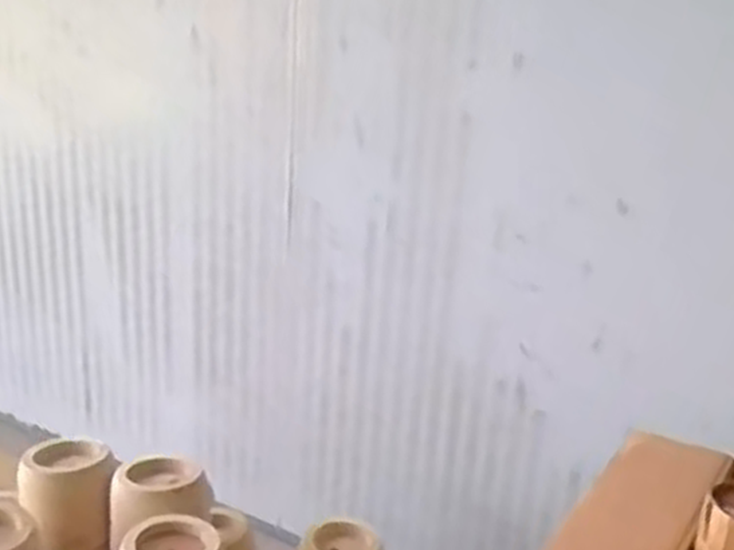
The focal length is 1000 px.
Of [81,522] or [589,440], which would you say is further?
[589,440]

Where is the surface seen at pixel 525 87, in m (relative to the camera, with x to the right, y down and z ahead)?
(0.241, -0.284, 1.523)

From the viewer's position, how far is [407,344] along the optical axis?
70.46 inches

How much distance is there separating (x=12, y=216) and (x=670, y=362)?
152.8cm

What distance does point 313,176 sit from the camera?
1.786m

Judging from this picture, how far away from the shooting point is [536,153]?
1.539m

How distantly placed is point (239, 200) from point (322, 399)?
0.407m

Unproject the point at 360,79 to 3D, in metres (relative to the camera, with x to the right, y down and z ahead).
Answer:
(-0.010, -0.320, 1.668)

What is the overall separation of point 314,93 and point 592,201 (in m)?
0.520

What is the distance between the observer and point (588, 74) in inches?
58.19

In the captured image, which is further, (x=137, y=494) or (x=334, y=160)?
(x=334, y=160)

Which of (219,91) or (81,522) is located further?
(219,91)

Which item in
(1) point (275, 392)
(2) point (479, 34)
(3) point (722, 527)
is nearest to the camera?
(3) point (722, 527)

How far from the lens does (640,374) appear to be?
1568 mm

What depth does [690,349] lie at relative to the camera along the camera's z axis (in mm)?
1500

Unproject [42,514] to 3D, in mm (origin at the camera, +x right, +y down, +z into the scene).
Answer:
(-448, 332, 1402)

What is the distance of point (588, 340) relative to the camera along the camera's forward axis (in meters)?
1.607

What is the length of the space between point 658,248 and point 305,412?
0.794m

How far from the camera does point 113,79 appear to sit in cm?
198.2

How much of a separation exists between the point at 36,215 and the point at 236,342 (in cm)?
61.1

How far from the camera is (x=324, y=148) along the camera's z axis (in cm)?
175.5

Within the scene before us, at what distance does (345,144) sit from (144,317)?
673mm

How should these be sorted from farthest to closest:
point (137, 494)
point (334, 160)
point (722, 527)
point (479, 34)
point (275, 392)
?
1. point (275, 392)
2. point (334, 160)
3. point (479, 34)
4. point (137, 494)
5. point (722, 527)
